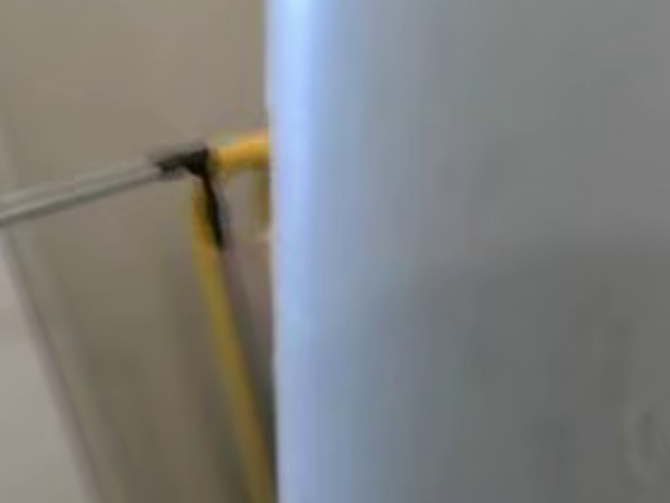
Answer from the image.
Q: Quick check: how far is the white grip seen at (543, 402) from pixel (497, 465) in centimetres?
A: 0.4
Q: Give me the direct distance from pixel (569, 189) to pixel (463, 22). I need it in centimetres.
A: 0.9
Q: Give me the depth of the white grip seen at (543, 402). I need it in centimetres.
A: 4.7
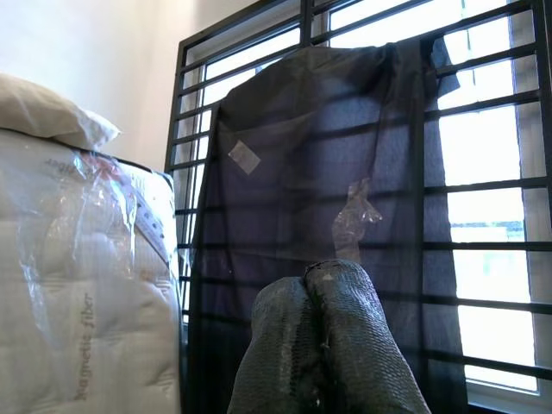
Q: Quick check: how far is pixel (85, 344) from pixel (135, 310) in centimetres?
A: 13.7
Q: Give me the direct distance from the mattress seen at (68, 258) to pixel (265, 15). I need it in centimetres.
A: 91.7
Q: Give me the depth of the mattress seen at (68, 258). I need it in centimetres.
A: 78.7
